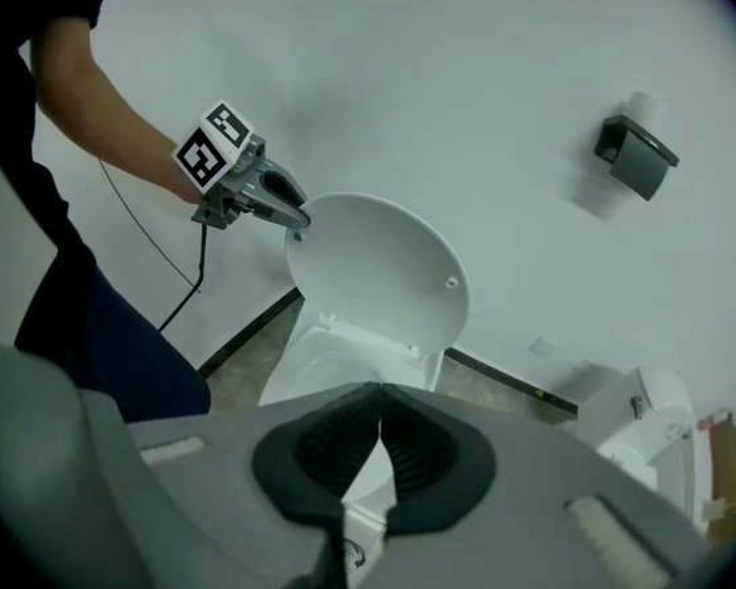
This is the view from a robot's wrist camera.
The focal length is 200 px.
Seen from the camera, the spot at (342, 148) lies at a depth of 25.0 inches.
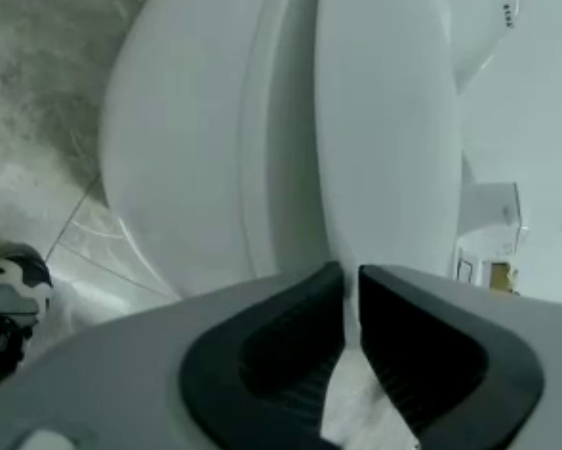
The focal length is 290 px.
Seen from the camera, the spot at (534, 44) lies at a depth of 18.7 inches.
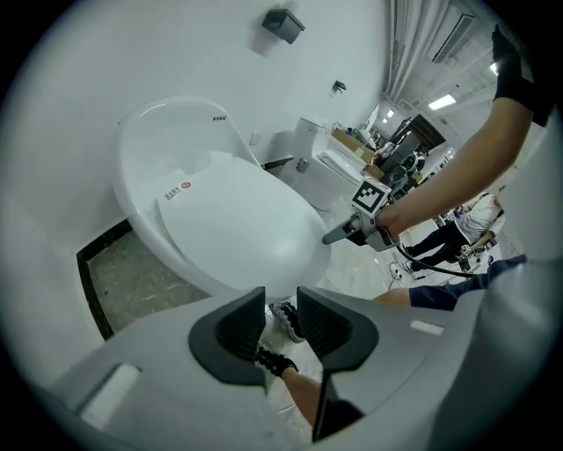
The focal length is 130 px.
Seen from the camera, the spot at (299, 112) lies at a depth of 39.3 inches.
